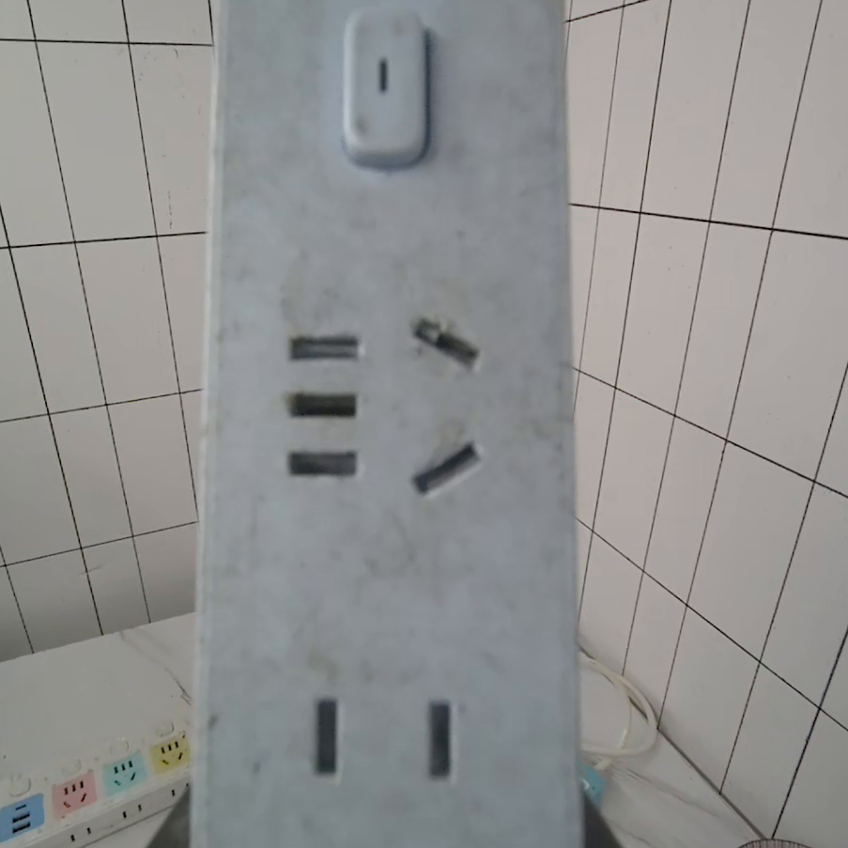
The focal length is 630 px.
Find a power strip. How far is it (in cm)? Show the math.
Location: (71, 803)
Opposite edges: (66, 759), (102, 837)
Size in pixels = √((102 - 66)² + (837 - 759)²) = 86 px
Real size ≈ 7.5 cm
Depth = focal length · real size / size in pixels = 630 · 7.5 / 86 = 54.9 cm
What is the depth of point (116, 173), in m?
0.640
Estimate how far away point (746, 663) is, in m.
0.532
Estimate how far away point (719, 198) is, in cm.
50.8
